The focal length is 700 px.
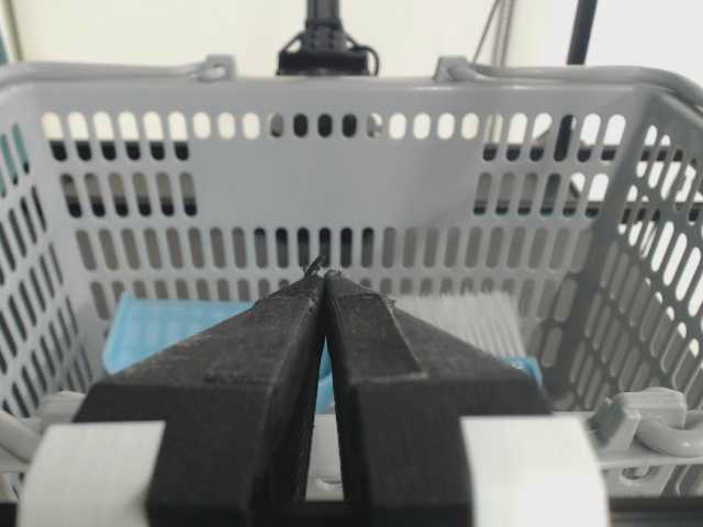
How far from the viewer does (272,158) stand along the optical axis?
46.0cm

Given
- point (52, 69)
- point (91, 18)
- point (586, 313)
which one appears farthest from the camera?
point (91, 18)

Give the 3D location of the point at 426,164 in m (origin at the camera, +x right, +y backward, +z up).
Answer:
(0.060, -0.473, 0.064)

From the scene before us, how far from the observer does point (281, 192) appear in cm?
47.7

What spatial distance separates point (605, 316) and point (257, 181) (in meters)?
0.26

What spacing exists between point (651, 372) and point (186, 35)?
0.81 metres

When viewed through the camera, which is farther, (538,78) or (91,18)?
(91,18)

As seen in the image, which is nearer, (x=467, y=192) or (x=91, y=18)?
(x=467, y=192)

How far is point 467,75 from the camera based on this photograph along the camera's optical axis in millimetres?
425

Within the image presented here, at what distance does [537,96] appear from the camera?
1.396 feet

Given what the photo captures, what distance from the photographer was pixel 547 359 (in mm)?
564

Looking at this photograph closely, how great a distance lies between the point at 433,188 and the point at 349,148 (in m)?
0.07

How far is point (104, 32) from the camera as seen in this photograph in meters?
1.00

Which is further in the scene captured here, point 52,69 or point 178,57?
point 178,57

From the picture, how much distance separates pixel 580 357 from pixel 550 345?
0.109ft

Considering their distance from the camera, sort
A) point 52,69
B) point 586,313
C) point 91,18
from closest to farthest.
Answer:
point 52,69 → point 586,313 → point 91,18

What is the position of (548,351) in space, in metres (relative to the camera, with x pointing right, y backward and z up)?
(0.169, -0.563, -0.075)

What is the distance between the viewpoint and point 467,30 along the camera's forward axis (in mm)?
1015

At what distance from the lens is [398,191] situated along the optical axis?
0.48 m

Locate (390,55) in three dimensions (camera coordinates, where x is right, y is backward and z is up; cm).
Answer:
(7.6, -102.6, 29.9)

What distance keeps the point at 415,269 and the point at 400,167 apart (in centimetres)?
8.9

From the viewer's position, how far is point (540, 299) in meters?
0.55
